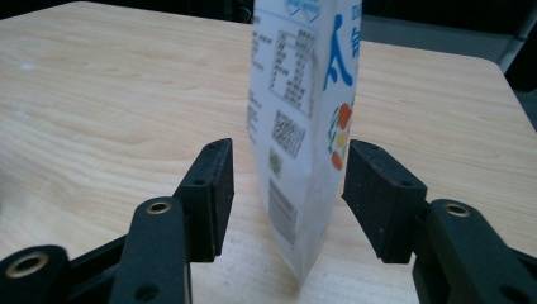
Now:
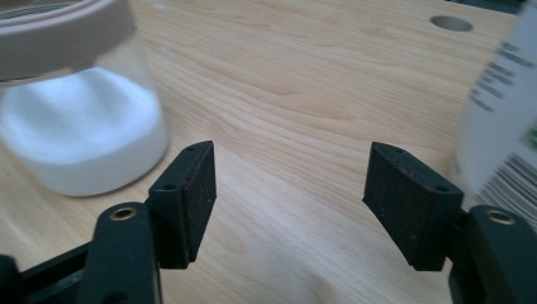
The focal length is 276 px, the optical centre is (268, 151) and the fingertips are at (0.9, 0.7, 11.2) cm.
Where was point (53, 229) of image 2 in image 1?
out of view
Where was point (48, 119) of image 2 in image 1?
out of view
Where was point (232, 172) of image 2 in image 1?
[63, 231]
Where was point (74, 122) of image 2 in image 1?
out of view
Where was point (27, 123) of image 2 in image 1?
out of view
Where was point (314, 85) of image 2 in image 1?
[168, 129]
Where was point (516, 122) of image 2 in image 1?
[264, 150]
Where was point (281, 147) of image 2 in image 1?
[119, 197]
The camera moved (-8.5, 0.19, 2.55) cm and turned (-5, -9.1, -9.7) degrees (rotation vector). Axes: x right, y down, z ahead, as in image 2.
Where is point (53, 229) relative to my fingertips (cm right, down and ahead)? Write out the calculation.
Match in image 1: out of view, so can't triangulate
Depth by eye ≈ 14.1 cm
Right of the camera = (x - centre x) * depth / focal length = (53 - 268) * 14.1 / 276 = -11.0 cm
Down from the camera = (y - centre y) * depth / focal length = (229 - 151) * 14.1 / 276 = 4.0 cm
From the fingertips = (right, down, depth) - fingertips = (-11.0, 4.0, 14.1) - (0.9, 0.7, 11.2) = (-11.9, 3.3, 2.9) cm
Between the fingers? no
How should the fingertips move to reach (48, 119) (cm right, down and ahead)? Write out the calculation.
Match in image 1: out of view, so can't triangulate
Depth by eye ≈ 12.1 cm
Right of the camera = (x - centre x) * depth / focal length = (48 - 268) * 12.1 / 276 = -9.6 cm
Down from the camera = (y - centre y) * depth / focal length = (119 - 151) * 12.1 / 276 = -1.4 cm
From the fingertips = (right, down, depth) - fingertips = (-9.6, -1.4, 12.1) - (0.9, 0.7, 11.2) = (-10.5, -2.1, 0.9) cm
Between the fingers? no
